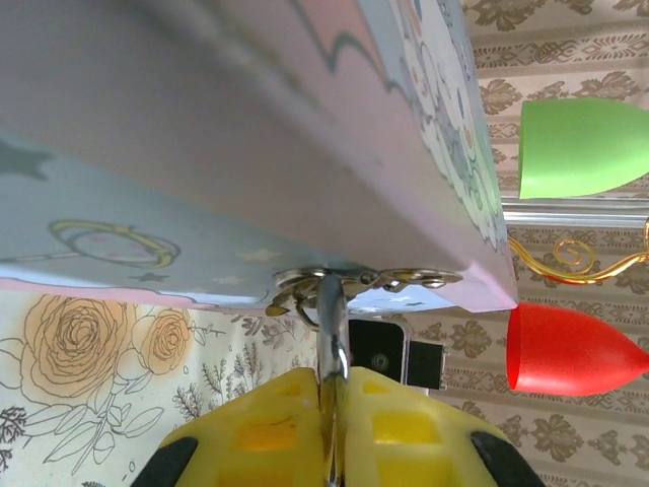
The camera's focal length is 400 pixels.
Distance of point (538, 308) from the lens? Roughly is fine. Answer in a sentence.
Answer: Along the camera's viewing axis, point (538, 308) is 365 millimetres out.
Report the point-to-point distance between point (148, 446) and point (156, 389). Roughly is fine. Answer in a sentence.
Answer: As the crow flies, point (148, 446) to point (156, 389) is 22 millimetres.
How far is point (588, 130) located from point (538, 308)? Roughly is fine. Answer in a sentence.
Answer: The distance of point (588, 130) from point (538, 308) is about 162 millimetres.
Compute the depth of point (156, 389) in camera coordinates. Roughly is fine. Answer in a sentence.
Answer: Point (156, 389) sits 157 millimetres from the camera.
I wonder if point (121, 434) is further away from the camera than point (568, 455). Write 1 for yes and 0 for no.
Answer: 0
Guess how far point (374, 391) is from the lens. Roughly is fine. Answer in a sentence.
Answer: The estimated depth of point (374, 391) from the camera is 80 millimetres.
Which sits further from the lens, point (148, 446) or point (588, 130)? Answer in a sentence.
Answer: Of point (588, 130) and point (148, 446), the one farther from the camera is point (588, 130).
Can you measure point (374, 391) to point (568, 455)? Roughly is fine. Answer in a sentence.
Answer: Point (568, 455) lies at a distance from point (374, 391) of about 711 millimetres.
